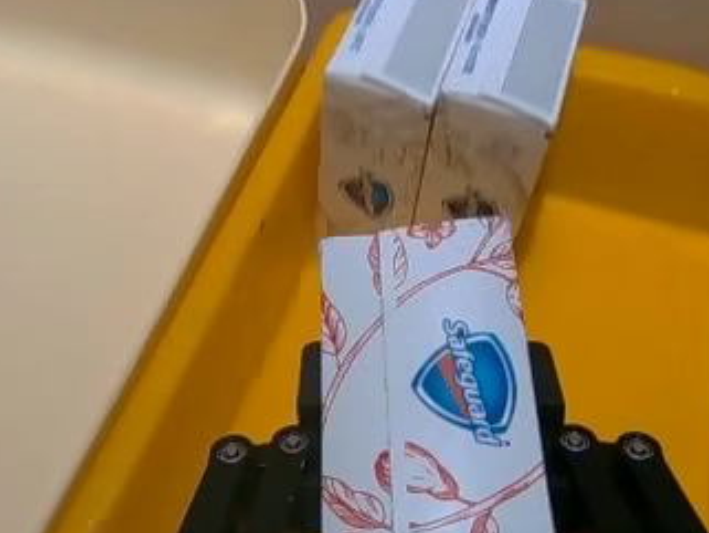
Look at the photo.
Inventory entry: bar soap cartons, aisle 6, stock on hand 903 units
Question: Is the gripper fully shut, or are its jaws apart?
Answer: Jaws apart, closed around a box

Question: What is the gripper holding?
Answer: A white Safeguard box with red leaf print

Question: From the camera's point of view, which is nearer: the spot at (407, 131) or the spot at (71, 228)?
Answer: spot at (407, 131)

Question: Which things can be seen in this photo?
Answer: Three boxes, a yellow tray, a cream-coloured surface, black gripper jaws

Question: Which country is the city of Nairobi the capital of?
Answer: Nairobi is the capital of Kenya.

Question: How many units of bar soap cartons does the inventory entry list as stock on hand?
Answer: 903 units

